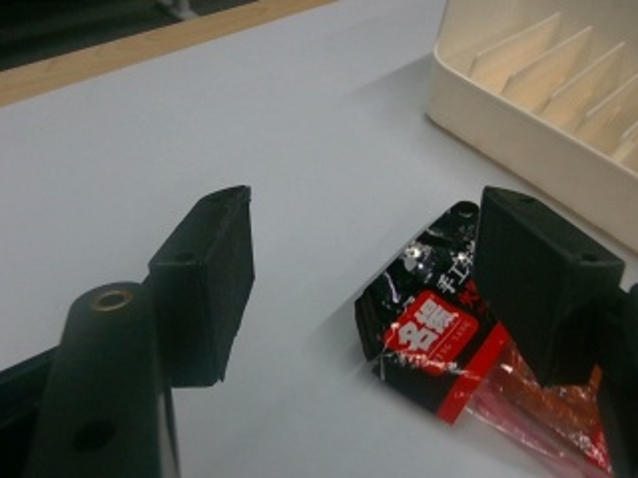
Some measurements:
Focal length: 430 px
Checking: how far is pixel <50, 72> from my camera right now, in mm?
About 351 millimetres.
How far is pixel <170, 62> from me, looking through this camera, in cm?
About 35.0 centimetres.
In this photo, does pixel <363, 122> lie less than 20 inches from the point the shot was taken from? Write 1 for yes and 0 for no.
1
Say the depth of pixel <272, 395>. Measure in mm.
About 192 millimetres.
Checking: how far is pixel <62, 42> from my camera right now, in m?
About 1.587 metres.
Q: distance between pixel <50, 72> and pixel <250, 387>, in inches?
About 12.3 inches.
